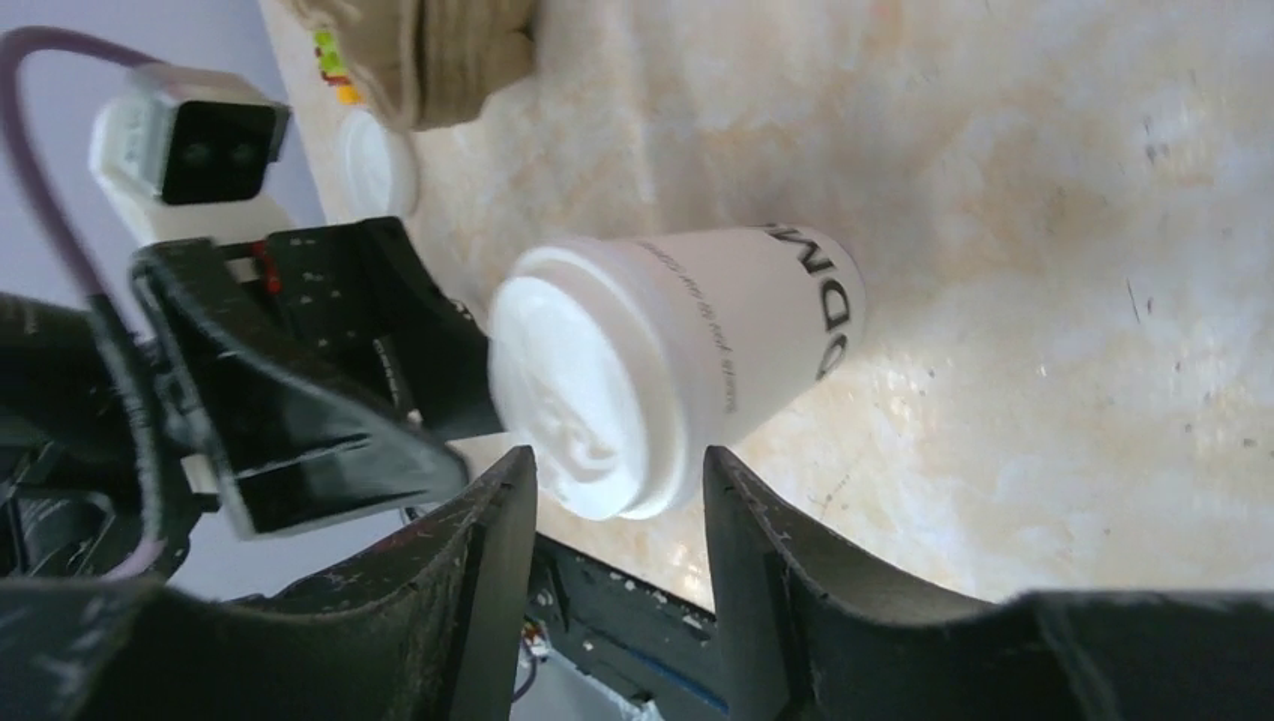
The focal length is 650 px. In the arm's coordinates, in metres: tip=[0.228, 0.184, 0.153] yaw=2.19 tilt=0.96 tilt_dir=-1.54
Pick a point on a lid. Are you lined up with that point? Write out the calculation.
Lid: pixel (573, 356)
Where the gripper would land, going straight down: (921, 327)
Offset right in the image ≈ -0.038 m
Offset up in the image ≈ 0.009 m (measured parallel to the ground, though from here the point appears below the landing spot)
Image right, in the arm's axes = (cos(yaw), sin(yaw)) = (cos(2.19), sin(2.19)) = (-0.580, 0.814)
Image up, in the arm's axes = (-sin(yaw), cos(yaw)) = (-0.814, -0.580)
Move = offset right × image right + offset up × image up = -0.038 × (-0.580, 0.814) + 0.009 × (-0.814, -0.580) = (0.015, -0.036) m
New position = tip + move = (0.228, 0.184) + (0.015, -0.036) = (0.243, 0.148) m
Length of the move = √(0.015² + (-0.036)²) = 0.039 m
Lined up (within 0.02 m)? 0.039 ≥ 0.02, so no
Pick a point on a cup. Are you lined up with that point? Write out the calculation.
Cup: pixel (666, 334)
Where the gripper would land, going straight down: (921, 327)
Offset right in the image ≈ -0.015 m
Offset up in the image ≈ 0.018 m
Image right, in the arm's axes = (cos(yaw), sin(yaw)) = (cos(2.19), sin(2.19)) = (-0.580, 0.814)
Image up, in the arm's axes = (-sin(yaw), cos(yaw)) = (-0.814, -0.580)
Move = offset right × image right + offset up × image up = -0.015 × (-0.580, 0.814) + 0.018 × (-0.814, -0.580) = (-0.006, -0.023) m
New position = tip + move = (0.228, 0.184) + (-0.006, -0.023) = (0.222, 0.161) m
Length of the move = √((-0.006)² + (-0.023)²) = 0.024 m
Lined up (within 0.02 m)? 0.024 ≥ 0.02, so no
